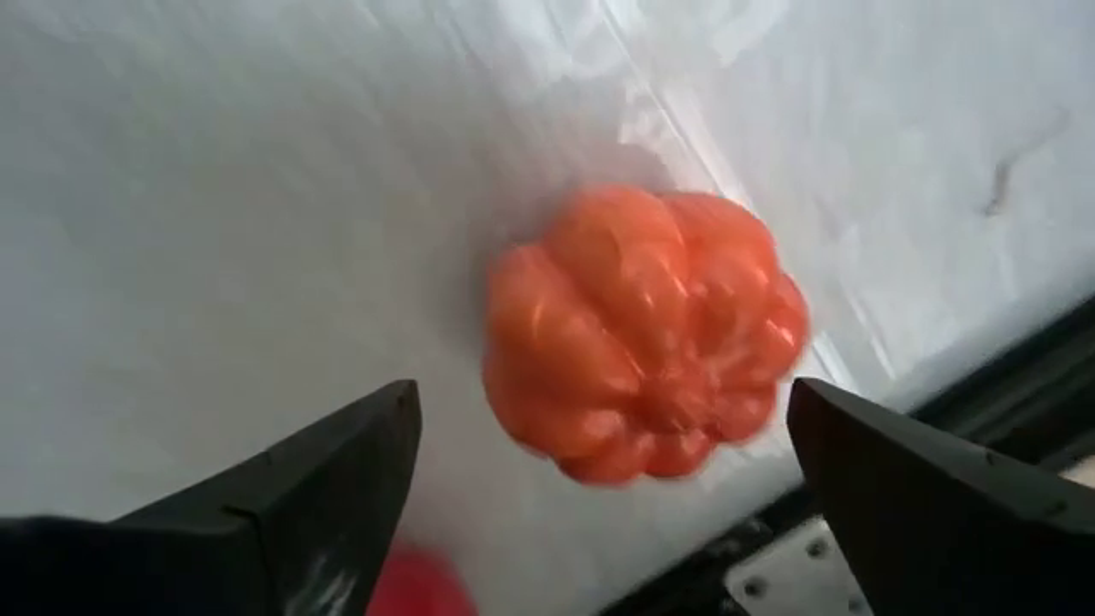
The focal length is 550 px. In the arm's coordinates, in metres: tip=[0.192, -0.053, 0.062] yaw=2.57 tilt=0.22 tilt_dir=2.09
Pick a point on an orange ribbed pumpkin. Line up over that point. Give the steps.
Orange ribbed pumpkin: at (642, 334)
Going straight down, the gripper lands at: (599, 391)
Error right in the picture ≈ 0.008 m
Error up in the picture ≈ 0.011 m
Picture right, in the arm's axes = (cos(yaw), sin(yaw)) = (cos(2.57), sin(2.57)) = (-0.841, 0.541)
Picture up, in the arm's axes = (-sin(yaw), cos(yaw)) = (-0.541, -0.841)
Move = error right · picture right + error up · picture up = 0.008 · (-0.841, 0.541) + 0.011 · (-0.541, -0.841) = (-0.013, -0.005) m
Target = tip + move = (0.192, -0.053) + (-0.013, -0.005) = (0.179, -0.058) m
Length of the move = √((-0.013)² + (-0.005)²) = 0.014 m
Lined up to begin with (within 0.02 m)? 0.014 < 0.02, so yes
